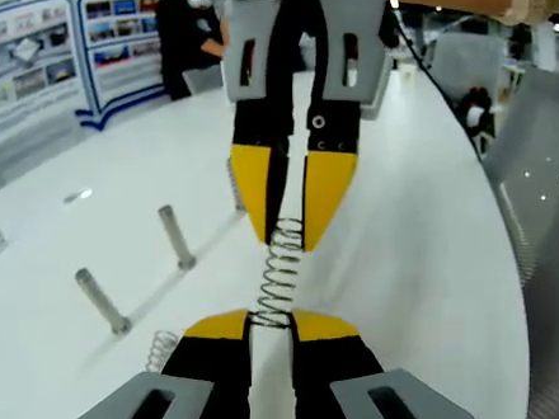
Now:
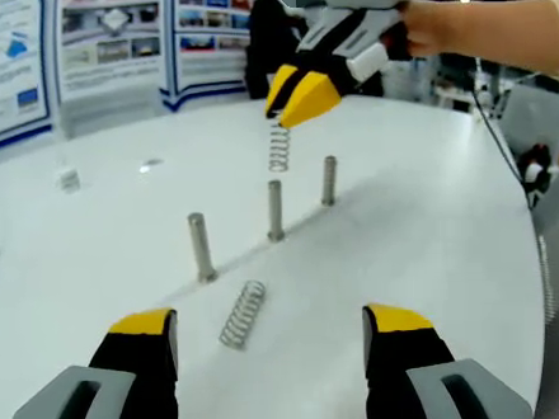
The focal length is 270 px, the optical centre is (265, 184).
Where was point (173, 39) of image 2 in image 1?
[87, 57]
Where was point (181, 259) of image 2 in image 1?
[97, 311]
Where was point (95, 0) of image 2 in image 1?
[5, 34]
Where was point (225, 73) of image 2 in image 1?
[144, 79]
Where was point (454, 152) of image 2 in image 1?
[385, 114]
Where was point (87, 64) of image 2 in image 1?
[7, 102]
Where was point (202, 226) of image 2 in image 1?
[93, 282]
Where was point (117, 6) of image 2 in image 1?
[26, 36]
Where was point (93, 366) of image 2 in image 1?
on the gripper
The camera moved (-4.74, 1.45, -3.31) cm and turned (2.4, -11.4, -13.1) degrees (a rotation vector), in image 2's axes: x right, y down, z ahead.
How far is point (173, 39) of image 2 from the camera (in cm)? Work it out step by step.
Match in image 1: (87, 57)
Lens distortion: too large to triangulate
Estimated depth ≈ 195.7 cm
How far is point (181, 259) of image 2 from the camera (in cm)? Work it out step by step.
Match in image 1: (97, 311)
Lens distortion: too large to triangulate
Estimated depth ≈ 22.8 cm
